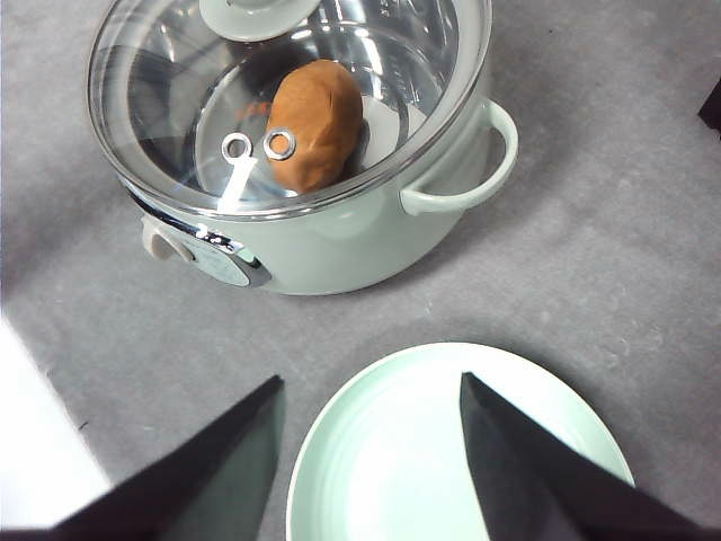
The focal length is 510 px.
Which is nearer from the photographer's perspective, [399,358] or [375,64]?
[399,358]

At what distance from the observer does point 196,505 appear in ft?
0.24

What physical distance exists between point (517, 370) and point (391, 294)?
0.340 feet

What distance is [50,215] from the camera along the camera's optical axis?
0.45 meters

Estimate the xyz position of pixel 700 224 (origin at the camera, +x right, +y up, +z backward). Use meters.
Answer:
(0.230, 0.031, -0.357)

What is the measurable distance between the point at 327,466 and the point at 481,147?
219 millimetres

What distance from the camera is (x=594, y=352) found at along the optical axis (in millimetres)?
337

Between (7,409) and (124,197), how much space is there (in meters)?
0.19

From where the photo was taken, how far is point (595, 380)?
0.33 metres

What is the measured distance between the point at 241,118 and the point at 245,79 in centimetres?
3.3

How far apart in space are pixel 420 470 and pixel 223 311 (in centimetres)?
18.4

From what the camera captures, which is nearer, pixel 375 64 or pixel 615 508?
pixel 615 508

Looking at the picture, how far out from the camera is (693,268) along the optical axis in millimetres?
347

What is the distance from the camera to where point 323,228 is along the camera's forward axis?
10.52 inches

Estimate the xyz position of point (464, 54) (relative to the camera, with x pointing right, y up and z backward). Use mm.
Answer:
(51, 116, -276)

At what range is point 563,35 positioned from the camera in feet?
1.43

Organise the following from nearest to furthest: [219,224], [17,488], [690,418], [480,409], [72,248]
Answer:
[480,409], [219,224], [690,418], [17,488], [72,248]

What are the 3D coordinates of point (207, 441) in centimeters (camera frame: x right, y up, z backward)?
(-2.9, -3.0, -9.0)

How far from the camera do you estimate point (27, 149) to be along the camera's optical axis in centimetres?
48.1

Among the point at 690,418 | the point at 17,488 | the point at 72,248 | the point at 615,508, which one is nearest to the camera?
the point at 615,508

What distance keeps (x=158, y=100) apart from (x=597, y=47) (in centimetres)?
34.9

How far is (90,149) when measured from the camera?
46.9cm

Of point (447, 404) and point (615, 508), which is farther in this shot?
point (447, 404)
